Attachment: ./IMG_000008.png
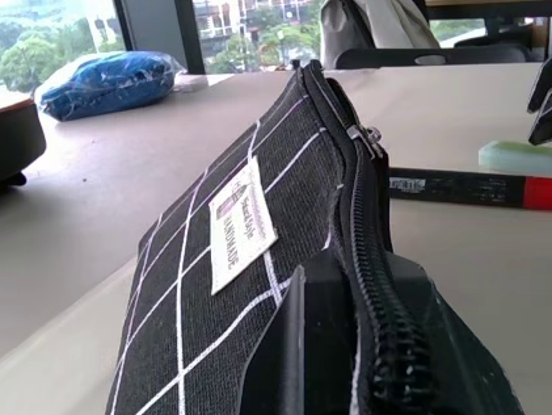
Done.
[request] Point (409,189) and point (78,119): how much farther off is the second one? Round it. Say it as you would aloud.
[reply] thirty-five centimetres
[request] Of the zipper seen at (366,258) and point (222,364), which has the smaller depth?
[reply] the zipper seen at (366,258)
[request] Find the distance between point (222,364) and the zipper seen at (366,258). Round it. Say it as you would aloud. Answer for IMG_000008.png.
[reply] six centimetres
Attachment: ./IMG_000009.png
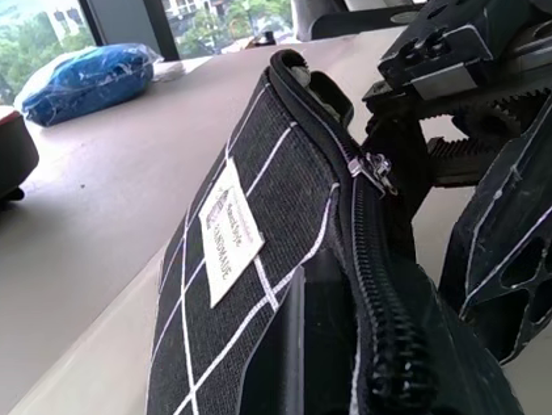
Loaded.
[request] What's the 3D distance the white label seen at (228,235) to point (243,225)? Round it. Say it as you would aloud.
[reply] one centimetre
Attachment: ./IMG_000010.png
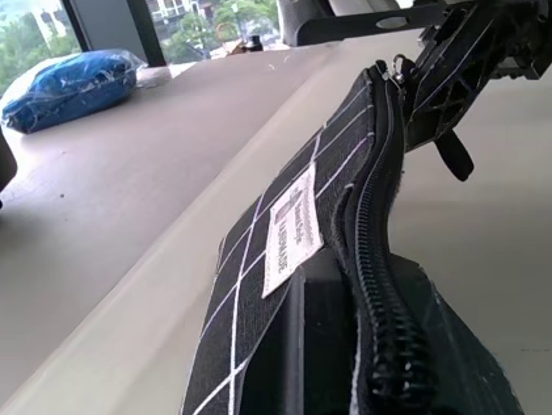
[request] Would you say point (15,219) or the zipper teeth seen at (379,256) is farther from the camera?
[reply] point (15,219)
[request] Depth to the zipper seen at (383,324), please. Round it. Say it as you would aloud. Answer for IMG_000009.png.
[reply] seven centimetres
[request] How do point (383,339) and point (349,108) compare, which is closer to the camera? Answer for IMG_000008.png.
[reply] point (383,339)
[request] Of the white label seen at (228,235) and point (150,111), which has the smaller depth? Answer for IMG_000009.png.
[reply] the white label seen at (228,235)
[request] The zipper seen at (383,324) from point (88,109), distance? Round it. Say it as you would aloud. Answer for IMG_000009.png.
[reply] sixty-three centimetres
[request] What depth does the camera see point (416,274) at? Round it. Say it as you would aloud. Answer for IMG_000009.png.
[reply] eight centimetres
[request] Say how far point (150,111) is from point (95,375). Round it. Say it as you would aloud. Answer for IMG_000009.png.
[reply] forty-one centimetres
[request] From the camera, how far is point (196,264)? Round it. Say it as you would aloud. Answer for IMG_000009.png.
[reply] seventeen centimetres
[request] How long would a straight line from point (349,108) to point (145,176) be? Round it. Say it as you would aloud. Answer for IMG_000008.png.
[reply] twenty-eight centimetres
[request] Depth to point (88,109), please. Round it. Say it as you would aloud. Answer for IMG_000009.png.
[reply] sixty-four centimetres
